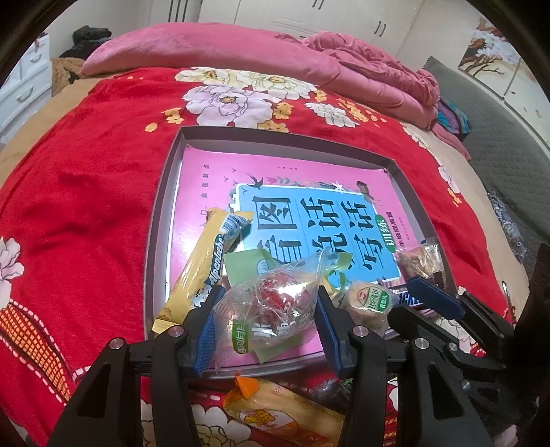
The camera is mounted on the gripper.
Question: I want to know how far the spot at pixel 301,312 is from the camera.
[A] 16 cm [B] 11 cm
Answer: B

Question: between the yellow Alpenliebe pack @ 203,272 and the red snack @ 272,303 which is further from camera
[A] the yellow Alpenliebe pack [B] the red snack
Answer: A

Question: From where this photo was taken, how far away is the spot at pixel 143,163?
[A] 68 cm [B] 35 cm [C] 19 cm
Answer: C

Question: Next: depth of the spot at pixel 421,185 minus depth of the spot at pixel 98,278.
[A] 18 cm [B] 8 cm
Answer: A

Question: farther from camera: the shallow grey box @ 162,213 than the spot at pixel 215,85?
[A] No [B] Yes
Answer: A

